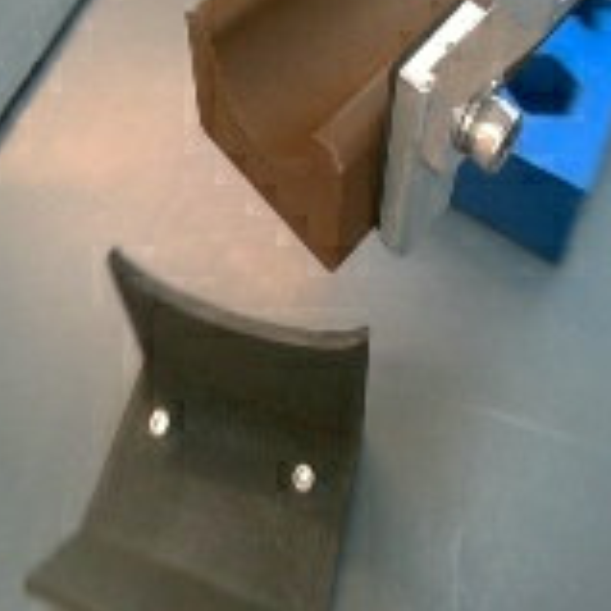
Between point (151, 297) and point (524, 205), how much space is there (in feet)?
0.675

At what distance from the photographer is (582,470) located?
29.6cm

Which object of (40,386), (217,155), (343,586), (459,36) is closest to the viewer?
(459,36)

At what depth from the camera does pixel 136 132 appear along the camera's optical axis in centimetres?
40.3

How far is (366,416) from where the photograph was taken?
31.2cm

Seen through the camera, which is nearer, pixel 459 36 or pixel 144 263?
pixel 459 36

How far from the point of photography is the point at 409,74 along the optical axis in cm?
9.7

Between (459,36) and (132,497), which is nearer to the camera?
(459,36)

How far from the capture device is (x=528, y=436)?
0.305 metres

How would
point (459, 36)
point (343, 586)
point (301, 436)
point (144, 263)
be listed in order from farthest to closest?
point (144, 263), point (301, 436), point (343, 586), point (459, 36)

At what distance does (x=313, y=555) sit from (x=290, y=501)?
0.070ft

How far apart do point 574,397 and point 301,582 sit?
156mm

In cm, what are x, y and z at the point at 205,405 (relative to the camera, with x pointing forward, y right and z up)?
(31.0, -5.1, -3.8)

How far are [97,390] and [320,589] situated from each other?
14.2cm

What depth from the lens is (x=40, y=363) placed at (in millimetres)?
332

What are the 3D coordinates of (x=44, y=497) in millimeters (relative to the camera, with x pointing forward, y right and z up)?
(300, -130, -71)

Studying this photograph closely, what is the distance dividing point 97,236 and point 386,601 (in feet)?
0.750

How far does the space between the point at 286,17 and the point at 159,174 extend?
271mm

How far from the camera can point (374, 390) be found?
0.319 metres

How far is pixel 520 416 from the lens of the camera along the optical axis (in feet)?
1.014

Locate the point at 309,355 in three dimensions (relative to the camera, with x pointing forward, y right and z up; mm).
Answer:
(265, 2, -16)

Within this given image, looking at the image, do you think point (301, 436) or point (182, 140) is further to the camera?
point (182, 140)

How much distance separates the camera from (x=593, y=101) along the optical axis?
330mm
